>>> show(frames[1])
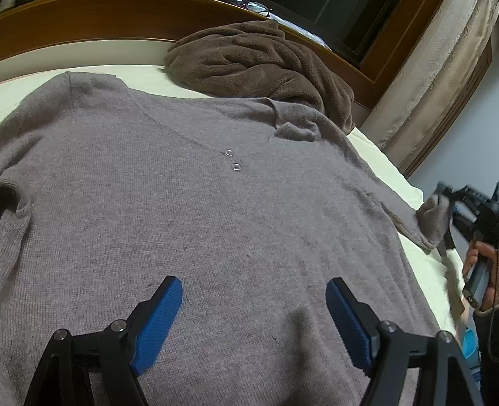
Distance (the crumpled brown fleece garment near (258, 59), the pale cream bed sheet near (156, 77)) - 6.6 inches.
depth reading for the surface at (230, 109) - 10.6 inches.
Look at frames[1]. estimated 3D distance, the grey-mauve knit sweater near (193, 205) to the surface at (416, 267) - 11.4 inches.
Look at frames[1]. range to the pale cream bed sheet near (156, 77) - 12.0 inches.
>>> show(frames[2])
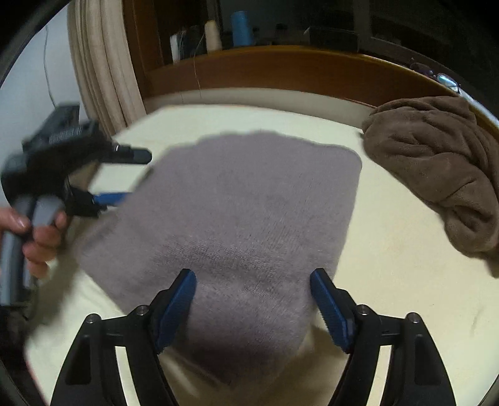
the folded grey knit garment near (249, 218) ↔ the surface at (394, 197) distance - 7.2 inches.
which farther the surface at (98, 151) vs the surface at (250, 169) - The surface at (250, 169).
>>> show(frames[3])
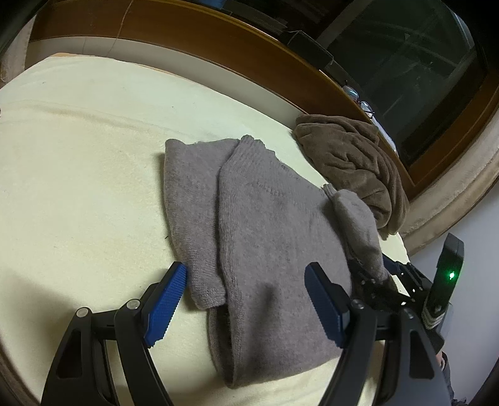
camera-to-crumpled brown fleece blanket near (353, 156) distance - 13.6 inches.
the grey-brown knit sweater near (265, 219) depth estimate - 6.6 inches.
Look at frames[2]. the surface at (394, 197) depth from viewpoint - 7.5 inches.
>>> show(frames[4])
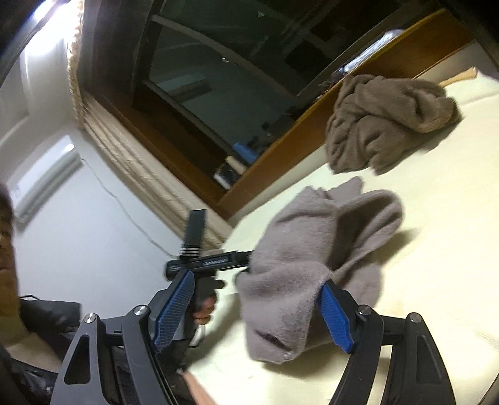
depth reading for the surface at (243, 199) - 35.8 inches.
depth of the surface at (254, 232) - 25.4 inches.
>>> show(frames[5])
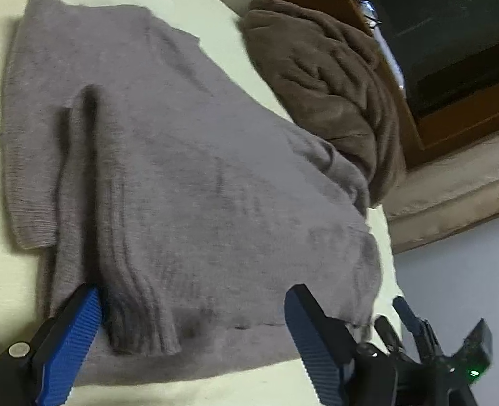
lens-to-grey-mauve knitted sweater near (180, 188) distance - 6.2 inches.
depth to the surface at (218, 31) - 12.3 inches.
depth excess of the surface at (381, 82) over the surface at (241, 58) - 2.7 inches.
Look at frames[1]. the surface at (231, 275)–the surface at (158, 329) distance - 2.3 inches.
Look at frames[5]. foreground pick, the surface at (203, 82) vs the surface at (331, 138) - The surface at (203, 82).
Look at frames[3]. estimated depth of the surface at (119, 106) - 6.9 inches.
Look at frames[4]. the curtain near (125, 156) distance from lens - 38.2 inches.
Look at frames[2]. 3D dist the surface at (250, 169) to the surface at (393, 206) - 6.8 inches.
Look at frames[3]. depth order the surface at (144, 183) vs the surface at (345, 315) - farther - The surface at (144, 183).
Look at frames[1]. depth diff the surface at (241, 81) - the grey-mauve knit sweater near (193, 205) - 6.0 inches.
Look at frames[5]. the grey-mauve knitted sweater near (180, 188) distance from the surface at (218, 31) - 9.8 inches.
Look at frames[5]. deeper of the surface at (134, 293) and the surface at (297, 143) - The surface at (297, 143).
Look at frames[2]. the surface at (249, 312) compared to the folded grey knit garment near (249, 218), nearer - The surface at (249, 312).
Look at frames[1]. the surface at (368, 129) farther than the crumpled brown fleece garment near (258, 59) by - 17.7 inches.
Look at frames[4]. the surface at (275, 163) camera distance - 25.4 inches.
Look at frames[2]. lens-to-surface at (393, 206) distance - 7.1 inches.
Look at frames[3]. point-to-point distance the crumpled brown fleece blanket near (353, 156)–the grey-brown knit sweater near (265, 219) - 11.3 inches.
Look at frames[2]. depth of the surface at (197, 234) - 6.0 inches.
